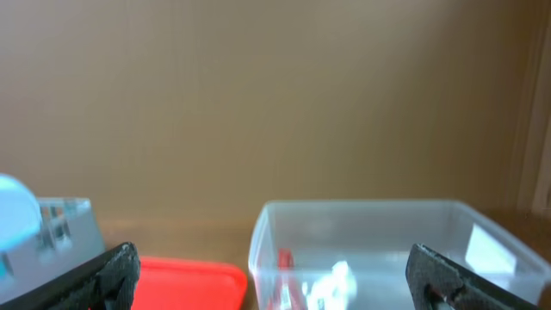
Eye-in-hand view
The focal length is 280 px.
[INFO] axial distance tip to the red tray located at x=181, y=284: 238 millimetres
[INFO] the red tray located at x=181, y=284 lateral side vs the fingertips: left
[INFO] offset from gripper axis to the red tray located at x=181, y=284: 145 millimetres left; 295 millimetres down
